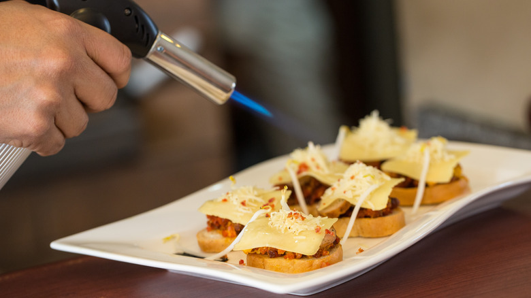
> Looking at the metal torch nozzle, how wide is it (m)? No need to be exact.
approx. 0.02 m
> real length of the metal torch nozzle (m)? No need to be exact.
approx. 0.06 m
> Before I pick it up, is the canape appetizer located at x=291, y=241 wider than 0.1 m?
no
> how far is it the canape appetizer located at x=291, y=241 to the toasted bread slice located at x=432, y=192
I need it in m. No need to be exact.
approx. 0.16 m
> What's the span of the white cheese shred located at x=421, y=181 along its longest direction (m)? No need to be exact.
approx. 0.05 m
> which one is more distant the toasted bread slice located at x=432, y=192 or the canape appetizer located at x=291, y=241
the toasted bread slice
